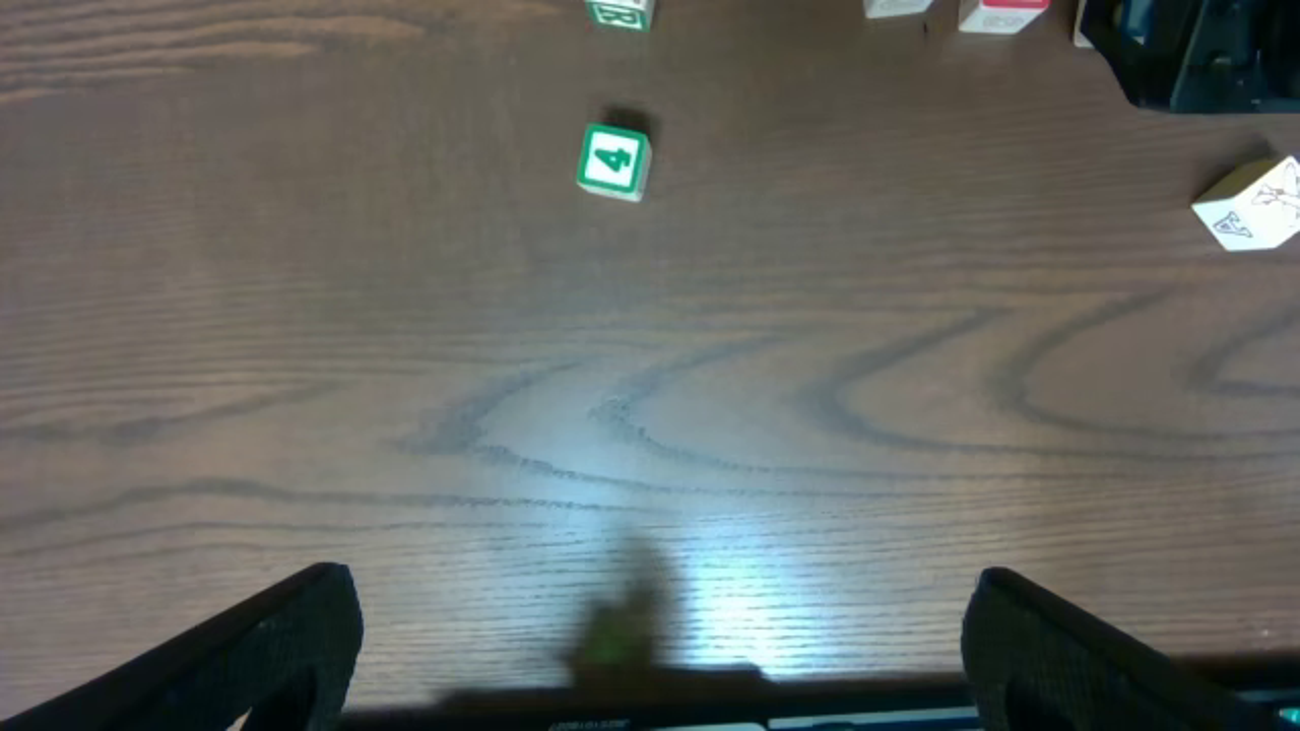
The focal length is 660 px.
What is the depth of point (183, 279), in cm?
37.6
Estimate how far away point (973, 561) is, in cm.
35.8
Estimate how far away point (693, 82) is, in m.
0.34
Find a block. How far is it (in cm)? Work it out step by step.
Pixel: (616, 149)
Endpoints: (607, 196), (621, 128)
Apparent size = sqrt((621 - 607)**2 + (196 - 128)**2) = 69 px
Real size ~ 3.2 cm
Depth = focal length * real size / apparent size = 660 * 3.2 / 69 = 30.6 cm
